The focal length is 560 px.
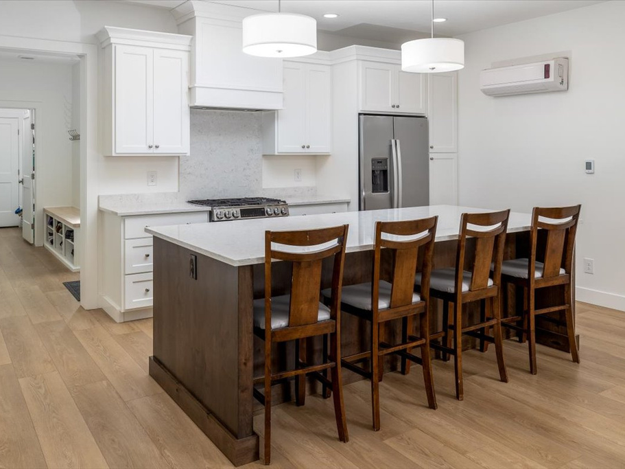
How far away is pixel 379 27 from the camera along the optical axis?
5.57 m

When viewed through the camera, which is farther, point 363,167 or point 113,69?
point 363,167

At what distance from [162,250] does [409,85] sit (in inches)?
137

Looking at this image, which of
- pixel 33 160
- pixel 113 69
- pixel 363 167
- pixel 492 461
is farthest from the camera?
pixel 33 160

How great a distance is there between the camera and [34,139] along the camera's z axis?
8.12 m

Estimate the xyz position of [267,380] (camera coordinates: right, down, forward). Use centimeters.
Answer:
(-19, 62, 237)

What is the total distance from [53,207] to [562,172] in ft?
22.4

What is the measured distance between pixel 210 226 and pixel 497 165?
352 centimetres

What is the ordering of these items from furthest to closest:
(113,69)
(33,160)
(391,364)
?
(33,160)
(113,69)
(391,364)

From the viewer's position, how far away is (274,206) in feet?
16.3

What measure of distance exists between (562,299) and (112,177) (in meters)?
3.67

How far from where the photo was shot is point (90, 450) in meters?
2.49

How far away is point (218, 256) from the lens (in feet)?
7.92

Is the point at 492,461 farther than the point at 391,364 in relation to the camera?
No

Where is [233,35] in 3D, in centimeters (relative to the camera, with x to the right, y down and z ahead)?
(-67, -170, 482)

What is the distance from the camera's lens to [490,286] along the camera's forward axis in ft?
10.3

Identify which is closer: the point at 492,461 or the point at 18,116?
the point at 492,461

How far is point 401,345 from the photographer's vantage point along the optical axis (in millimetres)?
2779

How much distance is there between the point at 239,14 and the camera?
15.7 ft

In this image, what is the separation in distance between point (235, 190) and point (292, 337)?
3203mm

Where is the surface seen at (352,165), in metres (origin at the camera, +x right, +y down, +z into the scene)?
(0.38, -0.66, 5.40)

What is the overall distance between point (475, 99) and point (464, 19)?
87 cm

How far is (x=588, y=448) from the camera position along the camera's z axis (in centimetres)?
247
